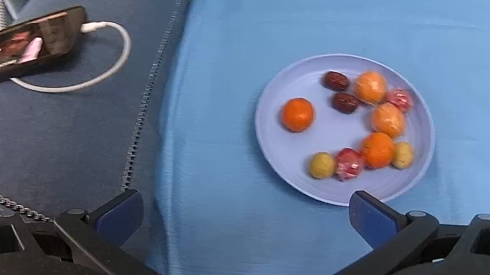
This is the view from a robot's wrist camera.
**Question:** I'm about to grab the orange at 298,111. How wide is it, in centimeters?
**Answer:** 3.7

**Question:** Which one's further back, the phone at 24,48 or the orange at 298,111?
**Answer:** orange

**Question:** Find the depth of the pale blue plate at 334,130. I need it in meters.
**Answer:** 0.340

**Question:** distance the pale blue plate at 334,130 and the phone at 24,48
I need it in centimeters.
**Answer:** 32.8

